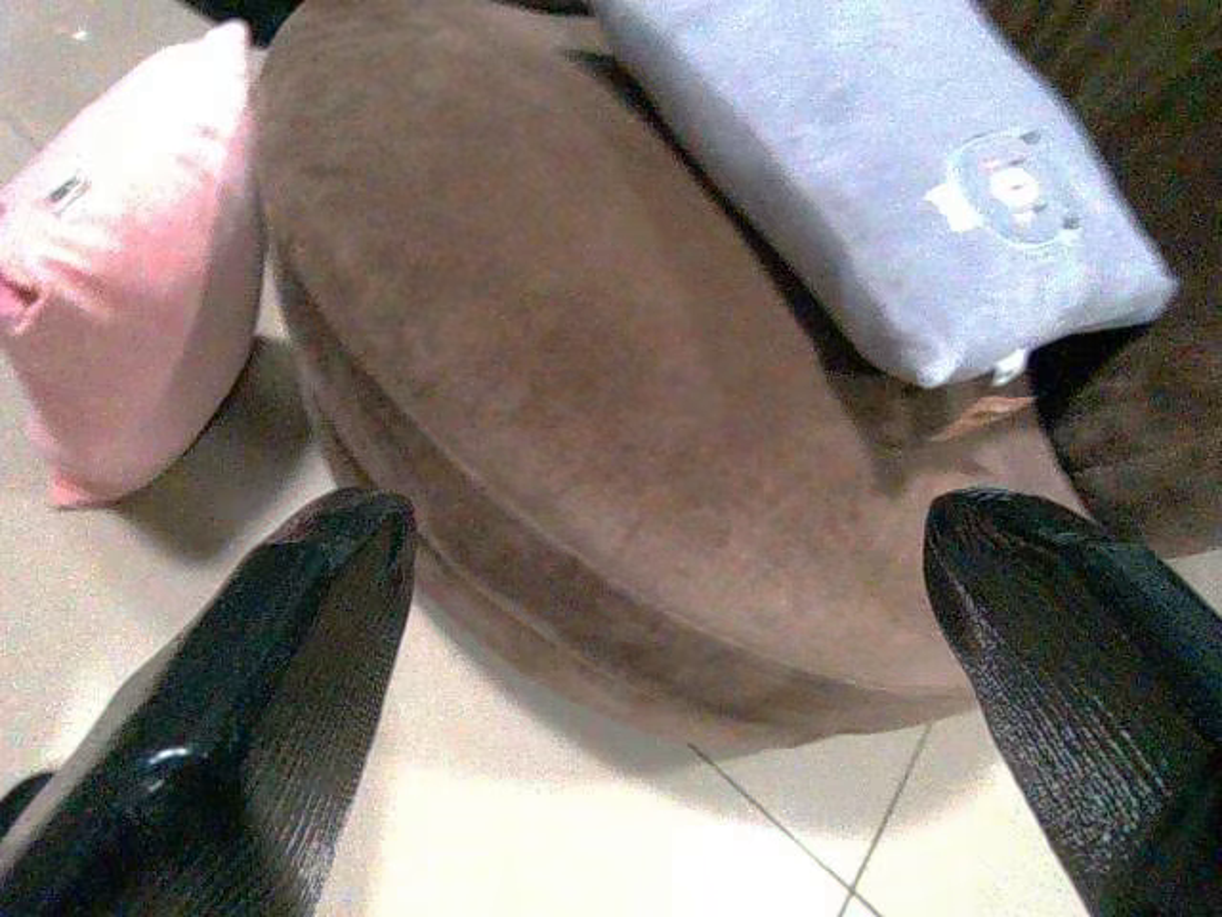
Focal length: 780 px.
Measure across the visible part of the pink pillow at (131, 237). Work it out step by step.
Physical size ≈ 33.7 cm
Opposite edges: (131, 71), (131, 493)
Size in the image = 493 − 71 = 422 px
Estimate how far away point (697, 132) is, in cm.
51.1
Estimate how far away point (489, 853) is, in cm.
63.5
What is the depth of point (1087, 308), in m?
0.444
